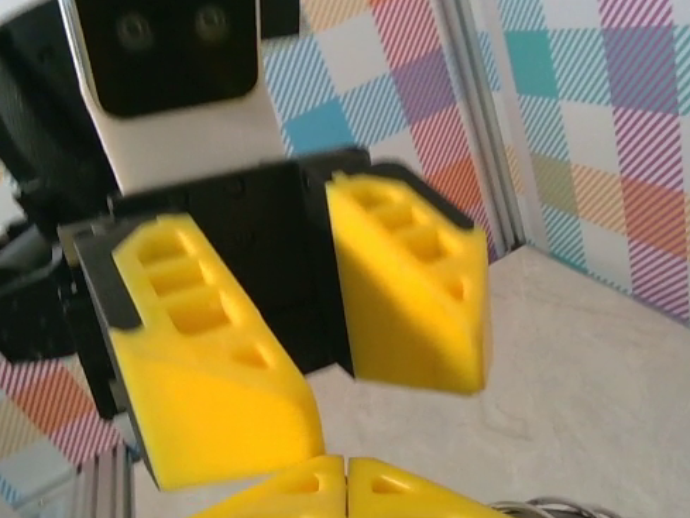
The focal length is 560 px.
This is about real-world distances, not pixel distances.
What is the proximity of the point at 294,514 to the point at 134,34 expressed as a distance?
4.37 inches

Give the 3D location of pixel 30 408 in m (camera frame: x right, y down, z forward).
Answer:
(-0.455, 0.216, 0.782)

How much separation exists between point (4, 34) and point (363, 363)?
16.2 cm

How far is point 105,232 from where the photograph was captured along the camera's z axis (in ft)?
0.42

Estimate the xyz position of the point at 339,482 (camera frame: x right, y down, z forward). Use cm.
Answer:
(-0.1, 3.2, 7.9)

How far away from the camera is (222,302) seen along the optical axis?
106 mm

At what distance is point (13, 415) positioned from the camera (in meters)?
0.78

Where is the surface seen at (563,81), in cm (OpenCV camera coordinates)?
(26.8, -21.8, 68.8)

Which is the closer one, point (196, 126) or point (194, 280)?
point (194, 280)

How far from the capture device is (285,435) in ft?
0.29

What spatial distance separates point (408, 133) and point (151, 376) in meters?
0.80

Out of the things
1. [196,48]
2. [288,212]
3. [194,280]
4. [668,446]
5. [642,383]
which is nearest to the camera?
[194,280]

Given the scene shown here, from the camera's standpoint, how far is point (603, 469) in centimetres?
54.0

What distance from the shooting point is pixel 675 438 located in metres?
0.54

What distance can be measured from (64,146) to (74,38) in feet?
0.27

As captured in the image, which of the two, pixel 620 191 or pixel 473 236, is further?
pixel 620 191

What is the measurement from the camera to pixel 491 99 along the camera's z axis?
33.40 inches

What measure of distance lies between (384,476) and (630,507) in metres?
0.53

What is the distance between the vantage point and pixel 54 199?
221mm

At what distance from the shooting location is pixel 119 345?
0.308 feet

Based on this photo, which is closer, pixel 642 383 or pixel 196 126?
pixel 196 126

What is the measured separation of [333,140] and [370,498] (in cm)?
76.6

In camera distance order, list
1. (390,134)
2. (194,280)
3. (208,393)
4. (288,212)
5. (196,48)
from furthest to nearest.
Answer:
(390,134), (288,212), (196,48), (194,280), (208,393)
